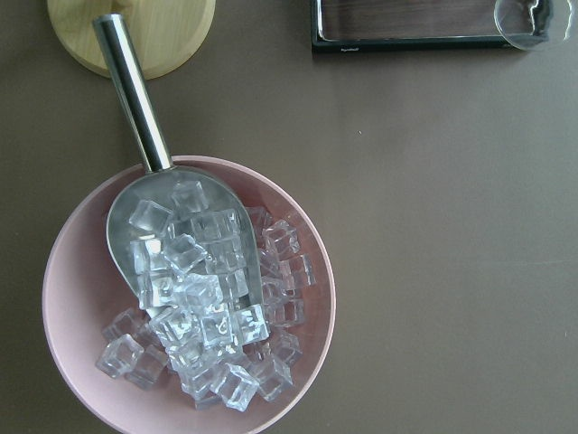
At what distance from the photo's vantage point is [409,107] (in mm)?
379

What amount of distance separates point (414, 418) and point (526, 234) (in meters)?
0.194

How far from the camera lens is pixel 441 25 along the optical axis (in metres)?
0.374

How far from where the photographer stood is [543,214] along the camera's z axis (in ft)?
1.240

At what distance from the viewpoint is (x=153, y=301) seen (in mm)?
283

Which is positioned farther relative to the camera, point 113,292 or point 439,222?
point 439,222

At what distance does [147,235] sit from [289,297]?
0.119 metres

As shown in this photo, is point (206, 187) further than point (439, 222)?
No

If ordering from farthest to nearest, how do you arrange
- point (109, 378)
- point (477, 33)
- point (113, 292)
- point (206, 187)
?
point (477, 33) → point (113, 292) → point (109, 378) → point (206, 187)

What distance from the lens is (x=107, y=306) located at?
13.29 inches

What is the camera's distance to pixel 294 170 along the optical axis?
14.89 inches

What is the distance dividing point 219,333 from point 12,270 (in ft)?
0.749

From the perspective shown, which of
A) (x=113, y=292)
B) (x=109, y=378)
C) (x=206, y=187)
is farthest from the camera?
(x=113, y=292)

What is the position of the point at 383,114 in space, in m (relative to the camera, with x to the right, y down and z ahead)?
(0.085, -0.092, 0.379)

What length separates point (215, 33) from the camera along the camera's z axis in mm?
380

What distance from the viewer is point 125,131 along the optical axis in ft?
1.243

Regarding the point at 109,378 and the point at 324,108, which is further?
the point at 324,108

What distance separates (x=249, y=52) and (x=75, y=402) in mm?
354

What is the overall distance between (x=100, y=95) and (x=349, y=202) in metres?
0.246

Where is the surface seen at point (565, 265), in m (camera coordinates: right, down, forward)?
(0.250, 0.045, 0.378)

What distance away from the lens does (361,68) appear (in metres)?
0.380

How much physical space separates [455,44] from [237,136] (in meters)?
0.211

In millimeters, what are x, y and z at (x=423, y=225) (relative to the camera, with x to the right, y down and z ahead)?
(120, 9, 378)
